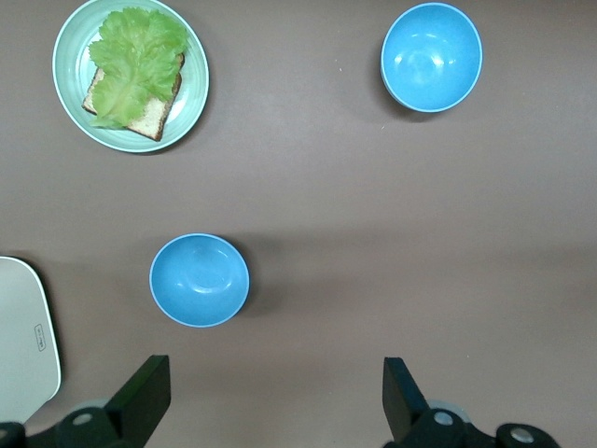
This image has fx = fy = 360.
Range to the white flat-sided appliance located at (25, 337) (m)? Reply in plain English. Depth: 0.481 m.
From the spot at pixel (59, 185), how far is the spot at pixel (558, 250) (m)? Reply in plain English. Roughly 0.768 m in a straight line.
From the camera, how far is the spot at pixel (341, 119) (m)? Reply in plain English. I'd estimate 0.521 m.
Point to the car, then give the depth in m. I can't tell, because I don't see any car.
